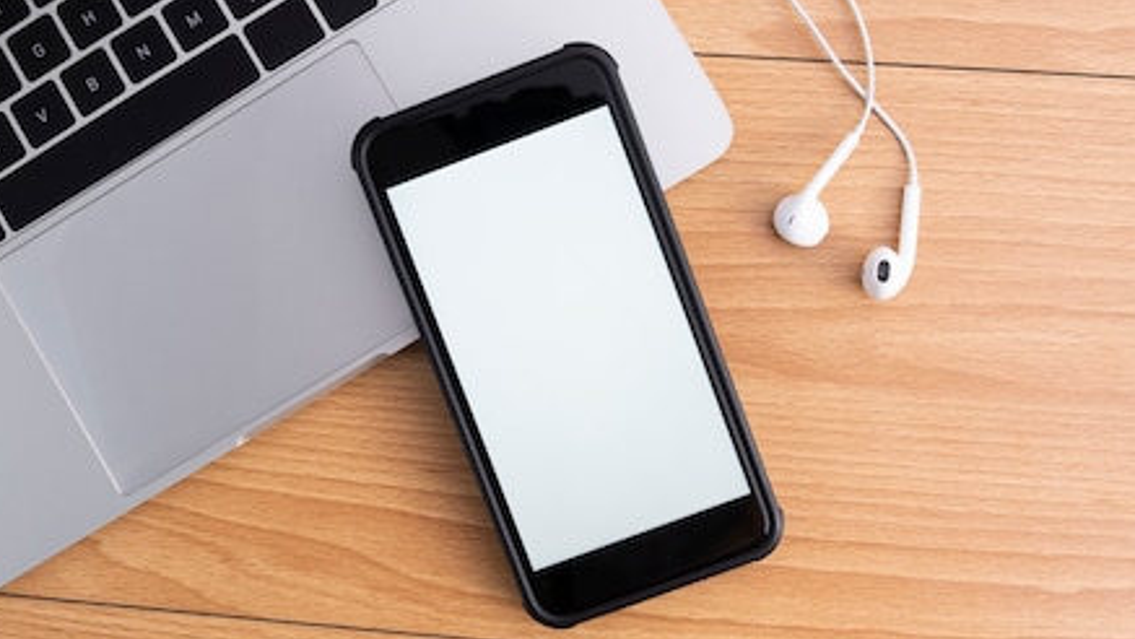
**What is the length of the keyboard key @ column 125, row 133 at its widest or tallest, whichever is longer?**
3.5 inches.

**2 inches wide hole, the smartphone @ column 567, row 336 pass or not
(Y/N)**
N.

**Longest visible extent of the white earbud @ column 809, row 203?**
1.6 inches.

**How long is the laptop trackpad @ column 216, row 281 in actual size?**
5.2 inches.

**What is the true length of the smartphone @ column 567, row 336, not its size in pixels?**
6.4 inches.

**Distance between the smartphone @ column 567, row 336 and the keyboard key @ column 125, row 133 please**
5.8 inches.

